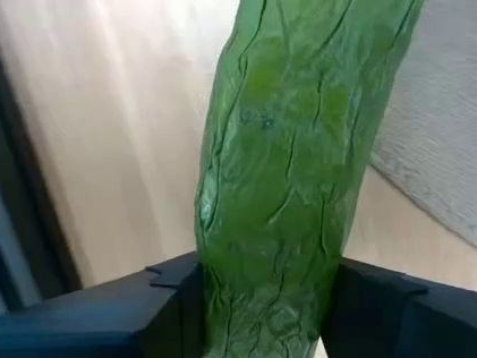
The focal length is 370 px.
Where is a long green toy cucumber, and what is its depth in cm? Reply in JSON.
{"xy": [314, 51], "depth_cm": 7.0}
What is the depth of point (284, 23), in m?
0.07
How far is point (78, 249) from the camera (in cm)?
12.3
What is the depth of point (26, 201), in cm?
11.5
